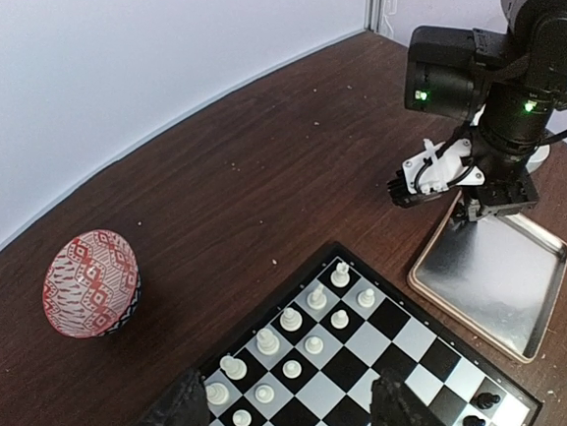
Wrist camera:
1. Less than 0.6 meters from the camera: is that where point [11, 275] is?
yes
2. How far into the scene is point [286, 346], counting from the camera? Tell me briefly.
Point [286, 346] sits 0.279 meters from the camera.
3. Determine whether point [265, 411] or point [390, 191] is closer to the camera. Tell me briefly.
For point [265, 411] versus point [390, 191], closer to the camera is point [265, 411].
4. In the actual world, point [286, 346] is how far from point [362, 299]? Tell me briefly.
Point [362, 299] lies at a distance from point [286, 346] of about 0.081 meters.
